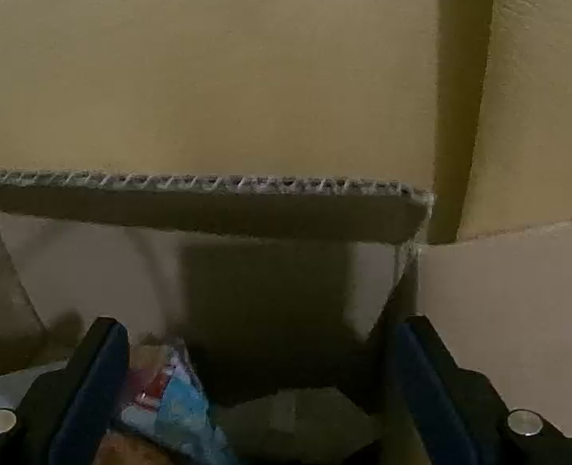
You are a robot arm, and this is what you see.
From where this photo was taken, how far away is the point at (198, 52)? Give it in meters. Answer in JSON.
=> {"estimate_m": 0.211}
Work out how far the point at (430, 204) is from the camera's viewpoint. Give it in meters. Answer in JSON.
=> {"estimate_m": 0.137}
Is the point at (449, 374) farther from the camera than the point at (59, 451), or is it the other way around? Answer in JSON.
=> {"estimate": "point at (449, 374)"}
Distance, the point at (198, 52) to the point at (59, 451)? Give it in meters. Answer in JSON.
=> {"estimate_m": 0.184}
